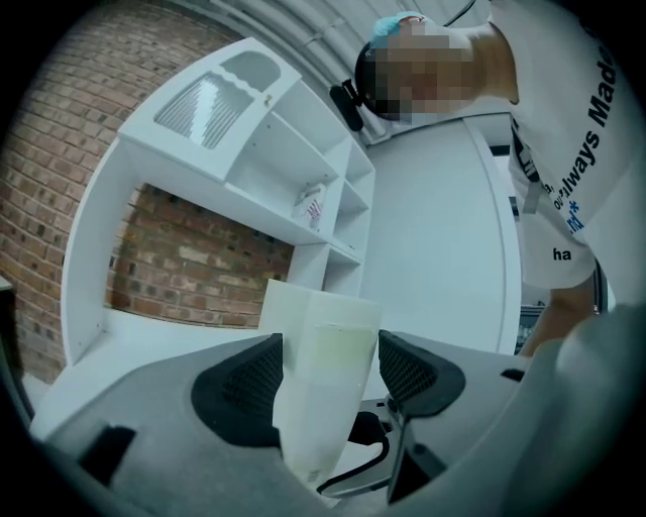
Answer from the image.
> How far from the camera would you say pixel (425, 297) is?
Pixel (425, 297) sits about 78.8 cm away.
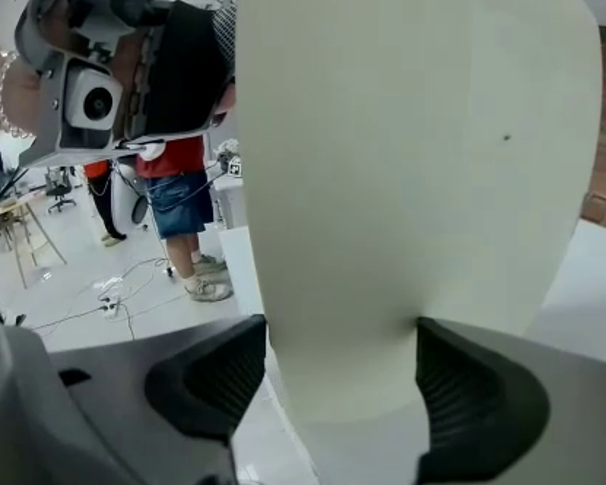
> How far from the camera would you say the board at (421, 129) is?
The board at (421, 129) sits about 6.3 cm away.
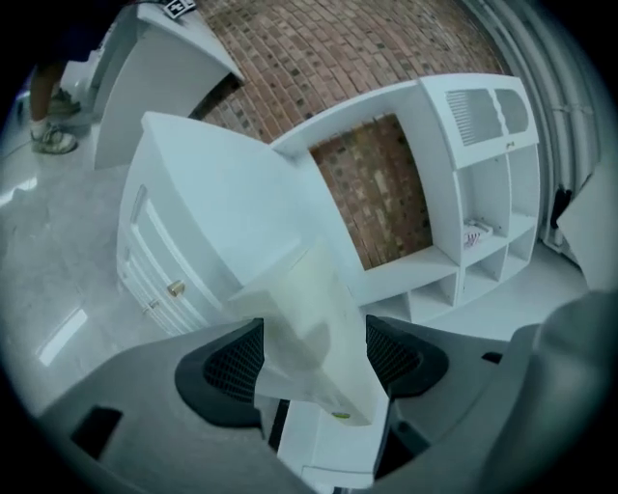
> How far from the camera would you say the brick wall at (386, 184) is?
The brick wall at (386, 184) sits about 64.3 cm away.
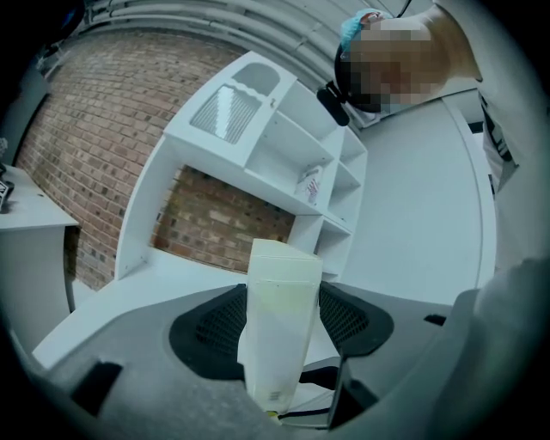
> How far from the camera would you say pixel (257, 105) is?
Pixel (257, 105) sits about 40.9 cm away.
